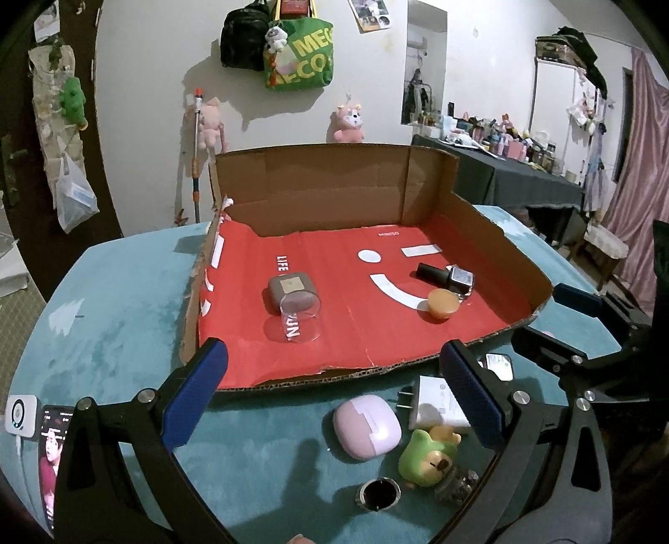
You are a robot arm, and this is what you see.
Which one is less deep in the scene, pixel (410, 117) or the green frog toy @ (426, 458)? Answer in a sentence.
The green frog toy @ (426, 458) is closest.
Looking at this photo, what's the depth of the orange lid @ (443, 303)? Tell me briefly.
Roughly 26.1 cm from the viewpoint.
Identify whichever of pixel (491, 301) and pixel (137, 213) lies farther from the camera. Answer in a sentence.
Pixel (137, 213) is the more distant one.
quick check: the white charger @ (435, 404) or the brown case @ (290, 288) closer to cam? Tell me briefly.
Going with the white charger.
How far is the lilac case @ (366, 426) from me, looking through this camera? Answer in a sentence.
I'd say 15.6 cm.
